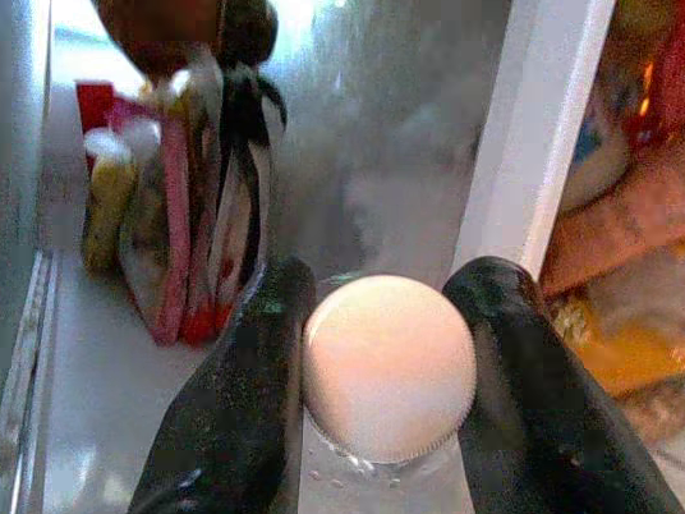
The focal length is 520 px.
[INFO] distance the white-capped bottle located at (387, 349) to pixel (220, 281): 37cm.
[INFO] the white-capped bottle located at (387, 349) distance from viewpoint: 8cm.
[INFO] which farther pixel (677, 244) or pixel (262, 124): Pixel (262, 124).
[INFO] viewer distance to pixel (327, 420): 8cm.
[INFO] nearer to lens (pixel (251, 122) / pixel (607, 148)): Pixel (607, 148).
